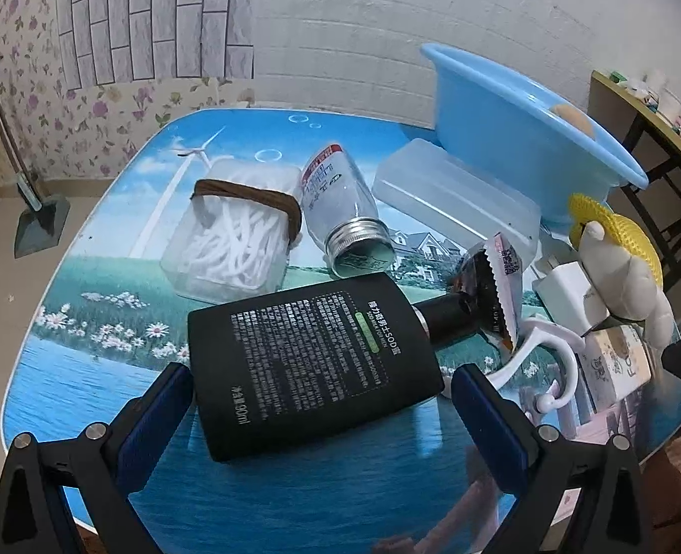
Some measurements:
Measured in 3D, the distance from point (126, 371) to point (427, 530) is 145 mm.
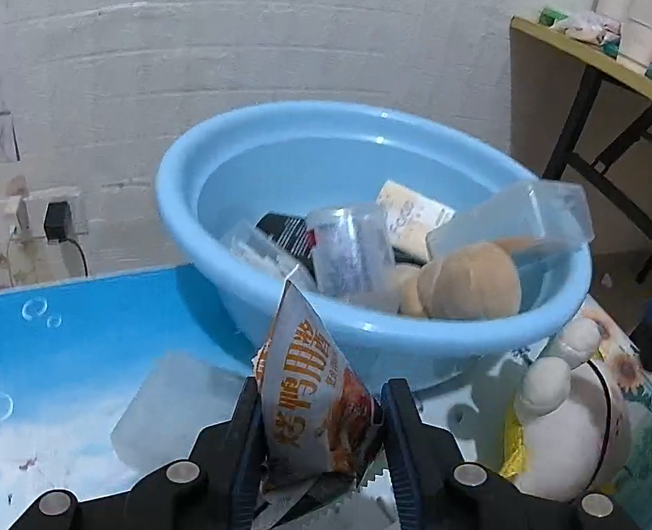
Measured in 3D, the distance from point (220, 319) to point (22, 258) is 693 mm.
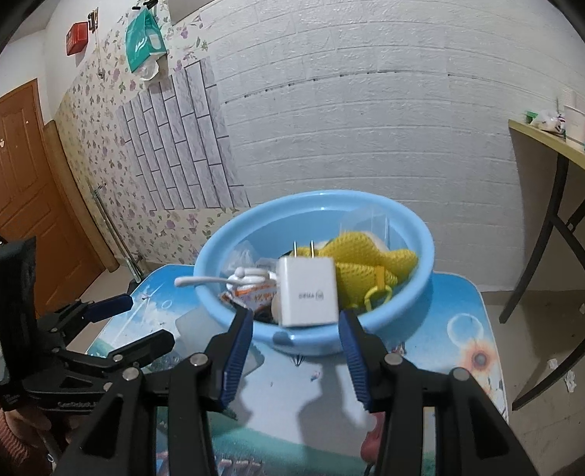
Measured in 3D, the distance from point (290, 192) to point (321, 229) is 471 mm.
